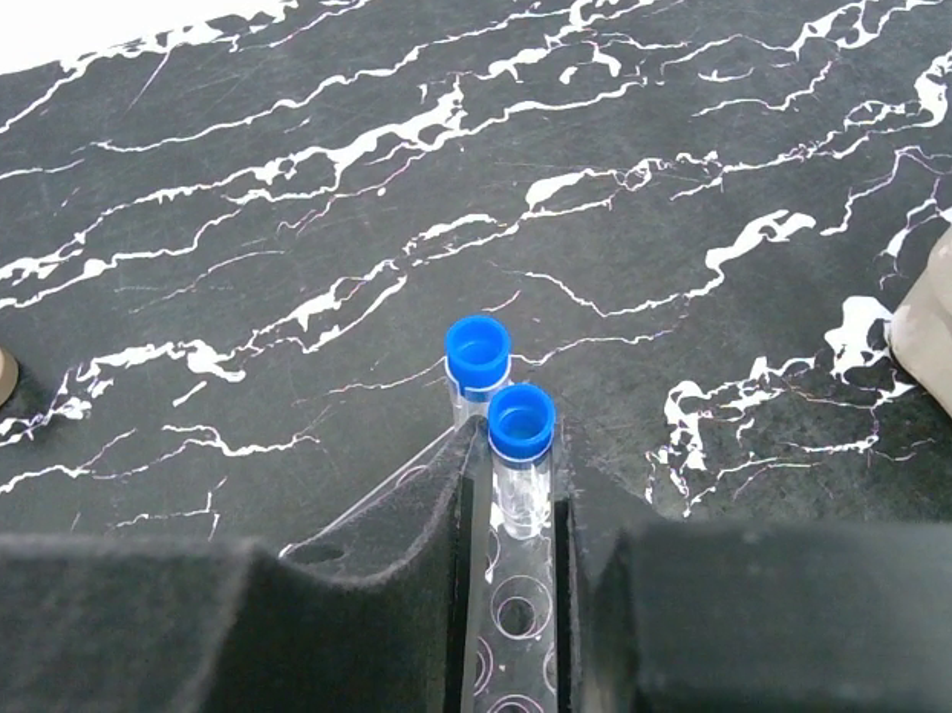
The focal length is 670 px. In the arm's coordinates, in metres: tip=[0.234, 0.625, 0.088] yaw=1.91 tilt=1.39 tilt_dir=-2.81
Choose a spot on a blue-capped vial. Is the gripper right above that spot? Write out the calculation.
Blue-capped vial: at (479, 346)
Spot straight below the gripper: (520, 431)
Error right in the picture: about -0.009 m
Error up in the picture: about 0.007 m
Picture right, in the arm's axes = (cos(yaw), sin(yaw)) = (cos(1.91), sin(1.91)) = (-0.333, 0.943)
Picture up, in the arm's axes = (-sin(yaw), cos(yaw)) = (-0.943, -0.333)
Move = error right * picture right + error up * picture up = -0.009 * (-0.333, 0.943) + 0.007 * (-0.943, -0.333) = (-0.004, -0.011) m
Goal = tip + move = (0.234, 0.625) + (-0.004, -0.011) = (0.230, 0.614) m
Length of the move = sqrt((-0.004)^2 + (-0.011)^2) = 0.012 m
Lined up (within 0.02 m)? 0.012 < 0.02, so yes
